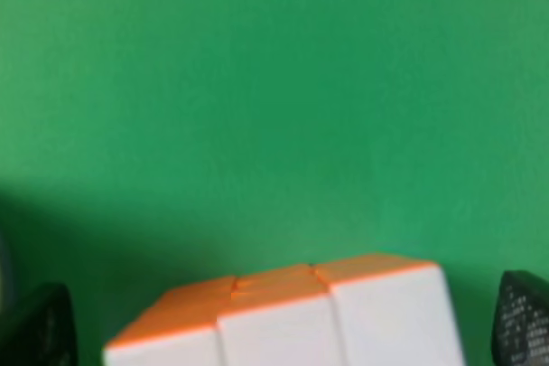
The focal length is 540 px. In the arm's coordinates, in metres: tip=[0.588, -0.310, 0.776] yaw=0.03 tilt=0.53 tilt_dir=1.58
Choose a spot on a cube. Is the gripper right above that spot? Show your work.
Cube: pixel (305, 330)
Going straight down, the gripper lands at: (279, 305)
Error right in the picture: about 0.003 m
Error up in the picture: about -0.001 m
Picture right, in the arm's axes = (cos(yaw), sin(yaw)) = (cos(0.03), sin(0.03)) = (1.000, 0.030)
Picture up, in the arm's axes = (-sin(yaw), cos(yaw)) = (-0.030, 1.000)
Move = error right * picture right + error up * picture up = 0.003 * (1.000, 0.030) + (-0.001) * (-0.030, 1.000) = (0.003, -0.001) m
New position = tip + move = (0.588, -0.310) + (0.003, -0.001) = (0.591, -0.311) m
Length of the move = sqrt(0.003^2 + (-0.001)^2) = 0.003 m
Lined up (within 0.02 m)? 0.003 < 0.02, so yes
